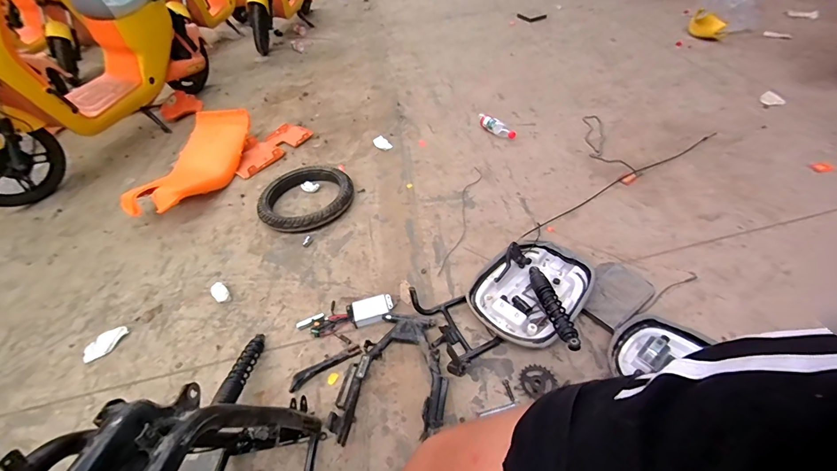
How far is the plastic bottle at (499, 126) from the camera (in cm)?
167.3
